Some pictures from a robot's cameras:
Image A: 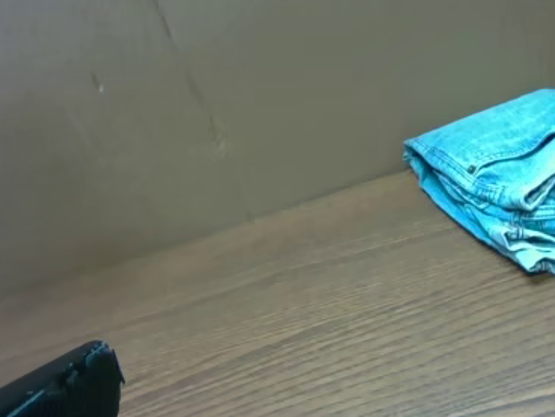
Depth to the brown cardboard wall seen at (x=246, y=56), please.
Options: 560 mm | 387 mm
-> 560 mm
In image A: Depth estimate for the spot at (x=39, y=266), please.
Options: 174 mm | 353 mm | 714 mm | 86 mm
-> 714 mm
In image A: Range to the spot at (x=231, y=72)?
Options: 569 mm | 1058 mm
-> 569 mm
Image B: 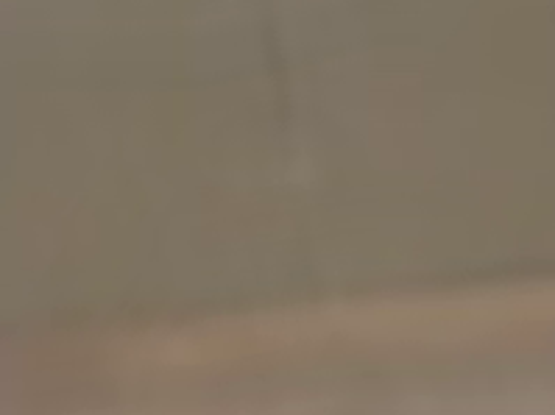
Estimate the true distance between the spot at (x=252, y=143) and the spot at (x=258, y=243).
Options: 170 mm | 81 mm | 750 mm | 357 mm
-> 81 mm
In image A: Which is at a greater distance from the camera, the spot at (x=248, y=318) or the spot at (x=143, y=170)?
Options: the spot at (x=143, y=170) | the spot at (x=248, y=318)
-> the spot at (x=143, y=170)
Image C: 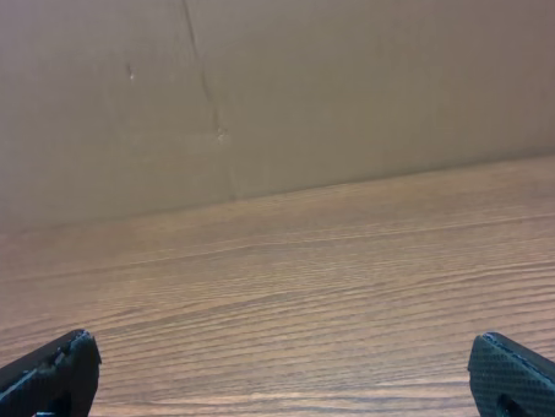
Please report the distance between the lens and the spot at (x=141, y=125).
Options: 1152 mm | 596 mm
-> 596 mm
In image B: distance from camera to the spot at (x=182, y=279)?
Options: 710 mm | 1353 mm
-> 710 mm
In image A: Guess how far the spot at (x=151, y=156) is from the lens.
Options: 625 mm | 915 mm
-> 625 mm
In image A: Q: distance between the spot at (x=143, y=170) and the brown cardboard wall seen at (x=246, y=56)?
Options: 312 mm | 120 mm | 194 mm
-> 194 mm
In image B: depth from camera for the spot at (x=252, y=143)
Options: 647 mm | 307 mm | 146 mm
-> 647 mm
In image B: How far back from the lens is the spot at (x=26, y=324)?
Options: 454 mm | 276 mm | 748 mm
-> 748 mm
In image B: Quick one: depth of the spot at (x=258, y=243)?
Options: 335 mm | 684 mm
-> 684 mm
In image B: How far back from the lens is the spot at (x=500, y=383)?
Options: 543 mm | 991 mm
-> 543 mm
